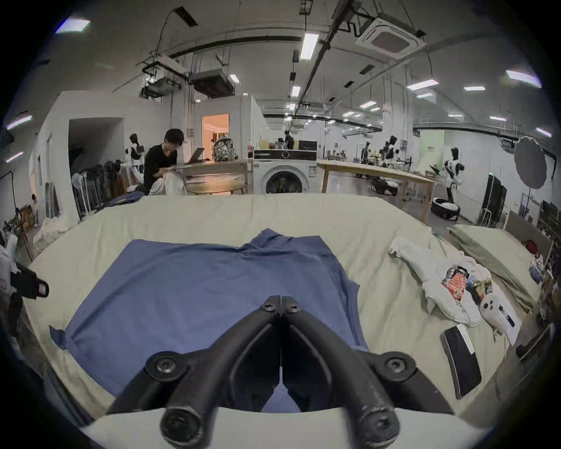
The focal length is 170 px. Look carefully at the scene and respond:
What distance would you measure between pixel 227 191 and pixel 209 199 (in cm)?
82.6

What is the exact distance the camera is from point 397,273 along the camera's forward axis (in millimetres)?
350

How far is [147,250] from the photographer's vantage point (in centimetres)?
40.9

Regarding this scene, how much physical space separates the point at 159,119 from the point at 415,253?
275.10 inches

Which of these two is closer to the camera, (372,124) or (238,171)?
(238,171)

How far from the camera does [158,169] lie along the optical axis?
58.04 inches

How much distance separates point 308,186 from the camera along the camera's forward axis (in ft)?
5.072

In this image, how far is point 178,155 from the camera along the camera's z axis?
4973 mm

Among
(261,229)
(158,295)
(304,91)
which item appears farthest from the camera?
(304,91)

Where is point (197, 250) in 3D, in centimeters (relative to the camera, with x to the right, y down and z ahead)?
(-23.4, 7.5, 43.1)

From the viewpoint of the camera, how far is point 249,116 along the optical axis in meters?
5.306

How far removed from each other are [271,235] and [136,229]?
577 millimetres

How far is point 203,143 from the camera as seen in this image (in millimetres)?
5730

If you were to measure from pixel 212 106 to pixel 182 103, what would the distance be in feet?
3.919

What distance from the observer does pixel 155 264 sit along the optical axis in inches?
14.18

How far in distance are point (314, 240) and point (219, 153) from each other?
1552mm

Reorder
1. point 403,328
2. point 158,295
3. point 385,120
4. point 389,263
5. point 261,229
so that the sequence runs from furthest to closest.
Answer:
point 385,120 > point 261,229 > point 389,263 > point 158,295 > point 403,328

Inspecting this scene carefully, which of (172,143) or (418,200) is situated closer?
(172,143)

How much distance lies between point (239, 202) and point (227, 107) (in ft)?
20.639

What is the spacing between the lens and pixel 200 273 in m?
0.357

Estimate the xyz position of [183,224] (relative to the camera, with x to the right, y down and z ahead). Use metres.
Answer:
(-0.381, 0.000, 0.583)

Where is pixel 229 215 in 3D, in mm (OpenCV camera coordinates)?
(-213, -39, 675)

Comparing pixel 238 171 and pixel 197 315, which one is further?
pixel 238 171
